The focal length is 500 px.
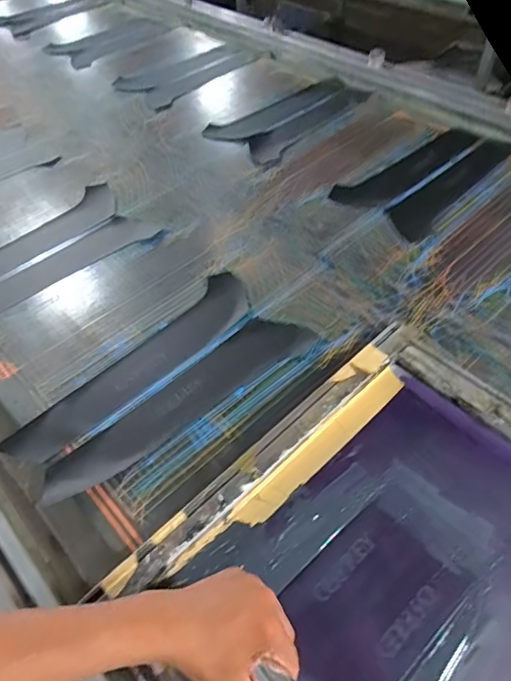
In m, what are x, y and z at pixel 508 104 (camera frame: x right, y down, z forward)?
(0.576, -0.538, 1.137)

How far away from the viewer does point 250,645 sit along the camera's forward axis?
1.239ft

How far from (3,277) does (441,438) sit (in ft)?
2.575

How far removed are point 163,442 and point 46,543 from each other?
0.596 feet

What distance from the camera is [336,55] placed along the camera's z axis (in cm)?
143.3

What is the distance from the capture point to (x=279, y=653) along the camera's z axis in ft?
1.270

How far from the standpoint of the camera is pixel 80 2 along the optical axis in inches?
78.25

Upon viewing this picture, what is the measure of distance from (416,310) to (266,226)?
334 millimetres

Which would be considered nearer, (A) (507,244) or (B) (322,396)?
(B) (322,396)

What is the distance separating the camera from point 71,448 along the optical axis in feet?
2.218

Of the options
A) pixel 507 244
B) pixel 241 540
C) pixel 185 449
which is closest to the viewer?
pixel 241 540

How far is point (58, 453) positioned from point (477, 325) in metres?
0.644

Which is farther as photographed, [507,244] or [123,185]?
[123,185]

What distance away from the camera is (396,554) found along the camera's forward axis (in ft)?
1.810

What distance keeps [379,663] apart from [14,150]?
4.220 ft

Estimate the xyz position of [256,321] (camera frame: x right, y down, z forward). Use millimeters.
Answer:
(1, -30, 805)

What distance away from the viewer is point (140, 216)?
3.322ft

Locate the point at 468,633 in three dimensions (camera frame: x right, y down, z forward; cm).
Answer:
(21.9, 30.2, 50.4)

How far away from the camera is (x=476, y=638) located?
50.2cm

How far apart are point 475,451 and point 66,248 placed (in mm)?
789

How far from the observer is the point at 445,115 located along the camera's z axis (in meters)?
1.178

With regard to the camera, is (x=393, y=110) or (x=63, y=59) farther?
(x=63, y=59)

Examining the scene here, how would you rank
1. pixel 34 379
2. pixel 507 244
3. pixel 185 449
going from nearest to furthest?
pixel 185 449 → pixel 34 379 → pixel 507 244
